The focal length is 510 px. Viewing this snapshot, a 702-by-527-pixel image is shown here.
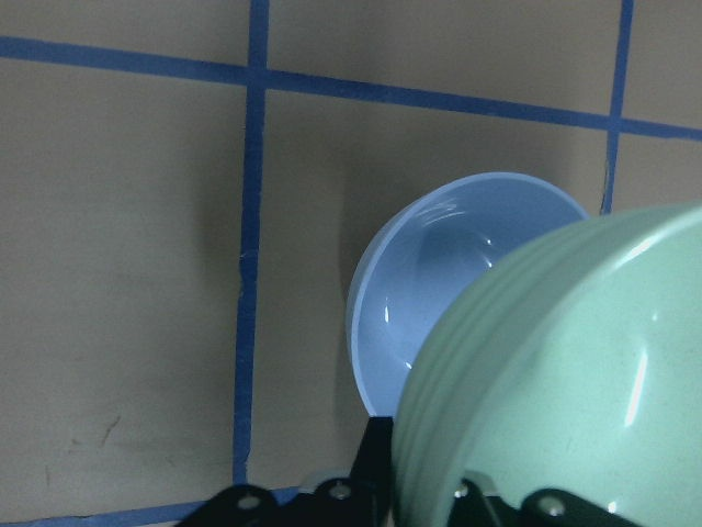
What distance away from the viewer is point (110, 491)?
27.5 centimetres

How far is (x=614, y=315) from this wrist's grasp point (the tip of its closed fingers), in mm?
84

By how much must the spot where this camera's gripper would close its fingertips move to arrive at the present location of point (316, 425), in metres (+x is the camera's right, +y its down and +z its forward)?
(-0.035, 0.039, 0.146)

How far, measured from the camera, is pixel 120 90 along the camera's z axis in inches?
9.88

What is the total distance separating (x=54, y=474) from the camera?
26.5 cm

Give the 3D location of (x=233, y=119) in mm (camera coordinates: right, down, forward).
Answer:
(-64, -77, 269)

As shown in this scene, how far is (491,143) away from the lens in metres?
0.317

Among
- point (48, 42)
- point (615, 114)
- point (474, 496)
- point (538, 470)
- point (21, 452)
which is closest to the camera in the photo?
point (474, 496)

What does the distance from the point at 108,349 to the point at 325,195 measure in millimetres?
141

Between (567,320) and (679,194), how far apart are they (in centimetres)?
27.5

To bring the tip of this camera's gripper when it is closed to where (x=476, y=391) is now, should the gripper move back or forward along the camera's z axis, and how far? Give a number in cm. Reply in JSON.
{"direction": "back", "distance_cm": 5.7}

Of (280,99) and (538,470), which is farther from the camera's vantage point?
(280,99)

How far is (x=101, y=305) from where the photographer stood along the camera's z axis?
26.1cm

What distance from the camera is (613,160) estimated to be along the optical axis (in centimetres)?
34.8

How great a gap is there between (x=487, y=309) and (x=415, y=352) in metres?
0.201

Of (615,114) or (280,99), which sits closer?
(280,99)

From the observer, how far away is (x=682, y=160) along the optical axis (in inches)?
14.50

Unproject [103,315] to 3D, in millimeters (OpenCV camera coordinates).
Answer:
(-129, 26, 262)

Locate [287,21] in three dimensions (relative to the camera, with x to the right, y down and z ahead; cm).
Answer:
(-3.5, -13.0, 27.0)

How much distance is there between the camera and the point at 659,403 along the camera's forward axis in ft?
0.572

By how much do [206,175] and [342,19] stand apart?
0.113 m

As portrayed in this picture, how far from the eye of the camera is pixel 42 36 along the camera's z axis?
0.780 feet

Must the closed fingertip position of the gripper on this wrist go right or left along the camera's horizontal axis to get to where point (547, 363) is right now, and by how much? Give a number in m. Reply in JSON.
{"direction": "right", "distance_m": 0.052}

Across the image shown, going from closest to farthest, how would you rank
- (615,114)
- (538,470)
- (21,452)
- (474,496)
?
(474,496), (538,470), (21,452), (615,114)

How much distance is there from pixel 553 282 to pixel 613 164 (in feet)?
0.937

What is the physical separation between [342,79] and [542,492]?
0.237 meters
